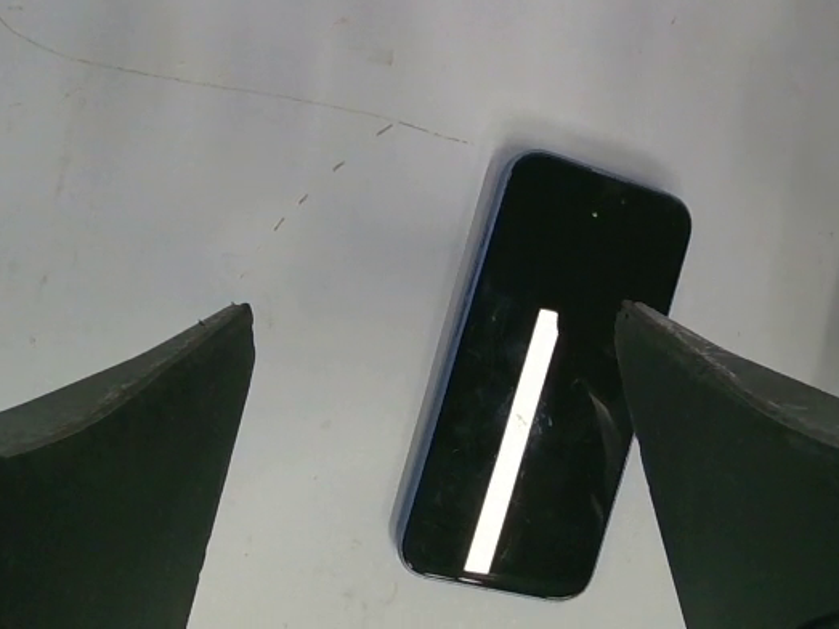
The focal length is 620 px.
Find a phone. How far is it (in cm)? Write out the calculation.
Position in the image: (549, 374)
Edges: (488, 586), (606, 176)
Apparent span = √((606 − 488)² + (586 − 176)²) = 427 px
Physical span ≈ 14.9 cm
Depth = focal length × physical span / apparent span = 620 × 14.9 / 427 = 21.6 cm
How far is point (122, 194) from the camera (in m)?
0.195
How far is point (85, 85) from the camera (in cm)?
19.4
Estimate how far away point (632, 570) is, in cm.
22.5
